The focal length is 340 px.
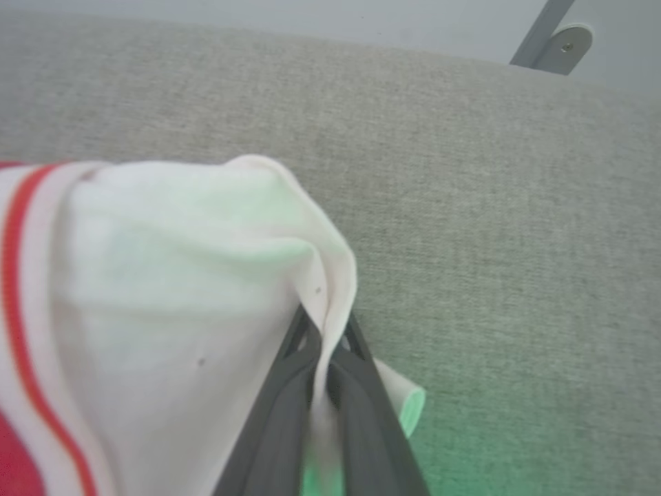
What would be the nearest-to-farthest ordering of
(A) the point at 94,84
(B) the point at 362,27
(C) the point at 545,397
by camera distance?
(C) the point at 545,397 → (A) the point at 94,84 → (B) the point at 362,27

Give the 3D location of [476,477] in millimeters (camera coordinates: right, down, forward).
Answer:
(40, 64, 94)

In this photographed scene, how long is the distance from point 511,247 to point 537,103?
2.94 inches

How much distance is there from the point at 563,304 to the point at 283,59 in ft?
0.473

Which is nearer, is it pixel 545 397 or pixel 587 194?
pixel 545 397

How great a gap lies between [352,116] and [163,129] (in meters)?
0.073

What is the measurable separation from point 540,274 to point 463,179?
43 millimetres

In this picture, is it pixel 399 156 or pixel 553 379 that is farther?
pixel 399 156

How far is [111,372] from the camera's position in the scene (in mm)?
87

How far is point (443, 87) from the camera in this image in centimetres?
14.9

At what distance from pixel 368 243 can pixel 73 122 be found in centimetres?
12.0

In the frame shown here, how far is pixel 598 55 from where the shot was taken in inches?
13.24

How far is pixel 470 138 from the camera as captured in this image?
139 millimetres

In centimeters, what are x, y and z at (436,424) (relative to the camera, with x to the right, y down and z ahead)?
(3.1, 5.1, 9.9)

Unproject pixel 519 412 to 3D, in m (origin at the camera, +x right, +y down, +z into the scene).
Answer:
(0.056, 0.049, 0.102)

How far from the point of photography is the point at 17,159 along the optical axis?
115 millimetres

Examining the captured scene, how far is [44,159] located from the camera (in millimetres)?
116

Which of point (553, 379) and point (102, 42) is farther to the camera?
point (102, 42)

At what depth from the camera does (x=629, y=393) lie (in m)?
0.107

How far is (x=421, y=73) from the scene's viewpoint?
0.150 meters

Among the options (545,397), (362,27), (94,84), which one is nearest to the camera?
(545,397)

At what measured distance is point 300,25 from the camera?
256mm

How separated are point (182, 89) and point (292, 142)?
0.169 feet
